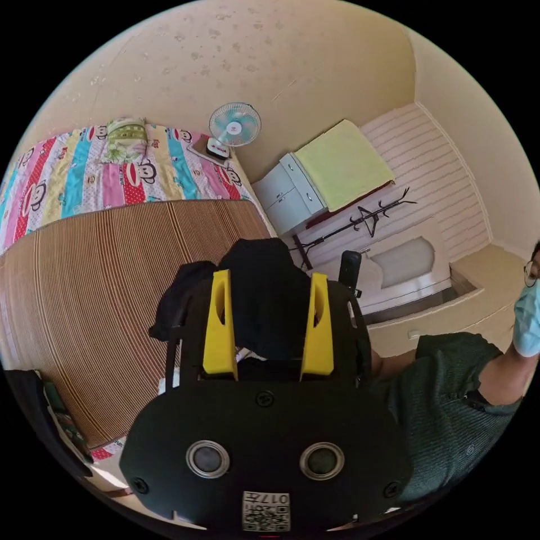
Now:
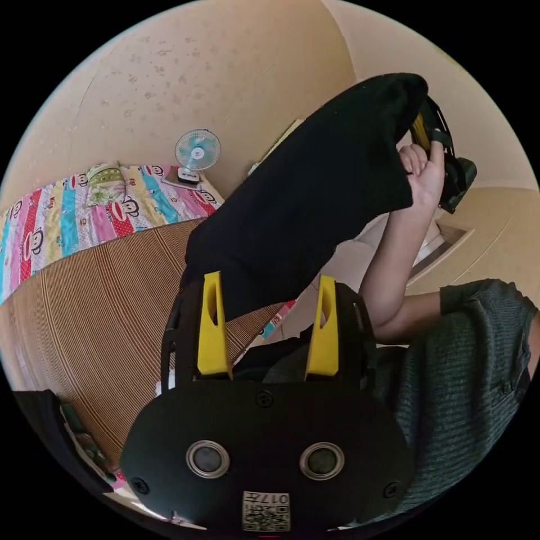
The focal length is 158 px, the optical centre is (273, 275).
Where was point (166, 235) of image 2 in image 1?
[179, 212]
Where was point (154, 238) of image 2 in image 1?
[166, 213]
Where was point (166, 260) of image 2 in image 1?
[175, 241]
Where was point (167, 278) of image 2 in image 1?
[172, 263]
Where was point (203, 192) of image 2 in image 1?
[230, 170]
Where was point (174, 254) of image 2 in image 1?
[184, 236]
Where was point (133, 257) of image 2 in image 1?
[138, 231]
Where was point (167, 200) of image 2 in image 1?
[189, 171]
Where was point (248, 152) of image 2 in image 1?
[286, 140]
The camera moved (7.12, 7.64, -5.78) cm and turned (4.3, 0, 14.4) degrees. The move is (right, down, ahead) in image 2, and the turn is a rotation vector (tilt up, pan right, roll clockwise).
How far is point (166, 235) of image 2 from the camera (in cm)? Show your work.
In image 1: (179, 212)
Lens distortion: too large to triangulate
Estimated depth ≈ 68.5 cm
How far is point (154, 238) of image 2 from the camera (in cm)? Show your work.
In image 1: (166, 213)
Lens distortion: too large to triangulate
Estimated depth ≈ 63.5 cm
